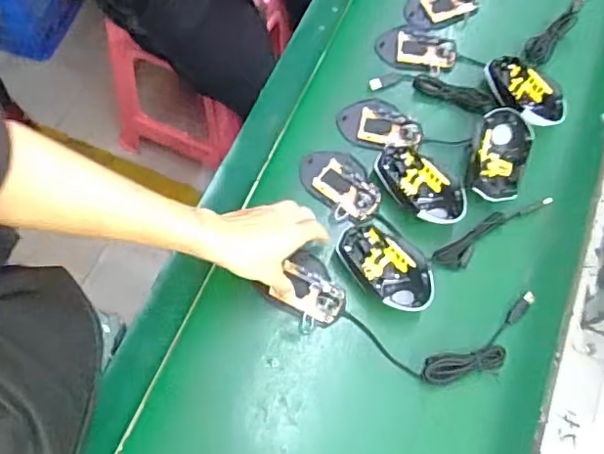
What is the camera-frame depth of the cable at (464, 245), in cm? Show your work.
Edge pixels: (442, 267), (548, 197)
Actual span parallel to the image plane ≈ 15.3 cm
Apparent span = sqrt((548 - 442)^2 + (267 - 197)^2) = 127 px
Focal length ≈ 560 px
Distance from the camera = focal length * actual span / apparent span = 560 * 15.3 / 127 = 67.5 cm
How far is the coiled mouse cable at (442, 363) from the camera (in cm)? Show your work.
Edge pixels: (341, 316), (534, 295)
Actual span parallel to the image plane ≈ 21.7 cm
Apparent span = sqrt((534 - 341)^2 + (316 - 295)^2) = 194 px
Distance from the camera = focal length * actual span / apparent span = 560 * 21.7 / 194 = 62.6 cm
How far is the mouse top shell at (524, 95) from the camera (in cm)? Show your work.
Edge pixels: (485, 66), (564, 119)
Actual span parallel to the image plane ≈ 12.7 cm
Apparent span = sqrt((564 - 485)^2 + (119 - 66)^2) = 95 px
Distance from the camera = focal length * actual span / apparent span = 560 * 12.7 / 95 = 74.9 cm
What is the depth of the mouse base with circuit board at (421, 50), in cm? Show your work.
Edge pixels: (375, 42), (455, 62)
Actual span parallel to the image plane ≈ 11.4 cm
Apparent span = sqrt((455 - 375)^2 + (62 - 42)^2) = 82 px
Distance from the camera = focal length * actual span / apparent span = 560 * 11.4 / 82 = 77.9 cm
